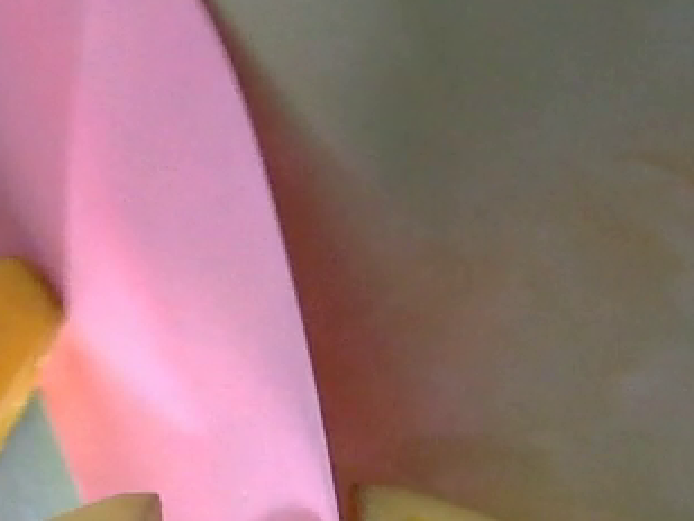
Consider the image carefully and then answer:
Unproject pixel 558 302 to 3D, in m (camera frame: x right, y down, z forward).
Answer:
(0.019, 0.004, 0.083)

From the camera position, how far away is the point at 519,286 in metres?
0.085

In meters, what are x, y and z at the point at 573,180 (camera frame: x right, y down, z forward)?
(0.019, -0.007, 0.077)

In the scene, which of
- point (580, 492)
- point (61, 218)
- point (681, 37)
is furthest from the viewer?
point (61, 218)

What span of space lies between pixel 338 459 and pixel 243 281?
2.5cm

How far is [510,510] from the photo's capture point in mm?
97

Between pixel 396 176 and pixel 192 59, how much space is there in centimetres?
3.1

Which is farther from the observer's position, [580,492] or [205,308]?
[205,308]

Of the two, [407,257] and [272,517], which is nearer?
[407,257]

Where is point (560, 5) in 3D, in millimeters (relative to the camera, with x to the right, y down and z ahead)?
(17, -20, 71)

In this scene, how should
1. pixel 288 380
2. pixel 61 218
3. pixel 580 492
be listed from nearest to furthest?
pixel 580 492 → pixel 288 380 → pixel 61 218

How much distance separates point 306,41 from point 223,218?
0.029 m

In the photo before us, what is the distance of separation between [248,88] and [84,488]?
10.5 centimetres

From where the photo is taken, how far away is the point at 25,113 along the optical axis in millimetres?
134

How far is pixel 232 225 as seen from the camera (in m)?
0.109

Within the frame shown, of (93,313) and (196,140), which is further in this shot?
(93,313)

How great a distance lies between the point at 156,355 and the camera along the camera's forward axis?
0.134 m

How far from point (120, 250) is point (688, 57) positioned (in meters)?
0.087

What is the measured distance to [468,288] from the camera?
8.9cm

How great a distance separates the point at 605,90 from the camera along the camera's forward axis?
0.234 feet

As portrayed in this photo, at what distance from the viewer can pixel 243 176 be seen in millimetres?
104

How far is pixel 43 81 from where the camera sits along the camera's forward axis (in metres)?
0.127

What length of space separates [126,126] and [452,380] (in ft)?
0.182
